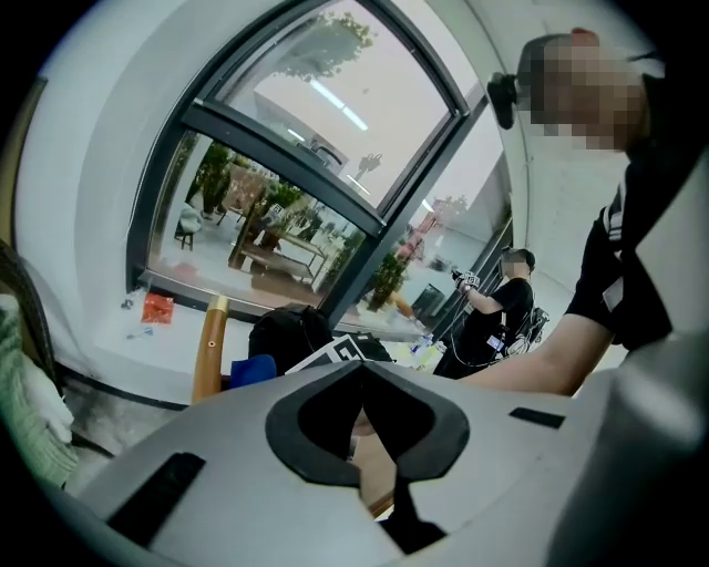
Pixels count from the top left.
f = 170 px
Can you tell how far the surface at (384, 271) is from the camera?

104.4 centimeters.

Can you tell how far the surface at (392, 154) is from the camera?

62.3 centimeters.

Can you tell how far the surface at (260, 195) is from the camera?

53.0 centimeters.

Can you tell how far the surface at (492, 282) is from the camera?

210.4 centimeters.

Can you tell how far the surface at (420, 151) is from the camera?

65.5 centimeters.

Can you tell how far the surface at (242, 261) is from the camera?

62.6 centimeters.

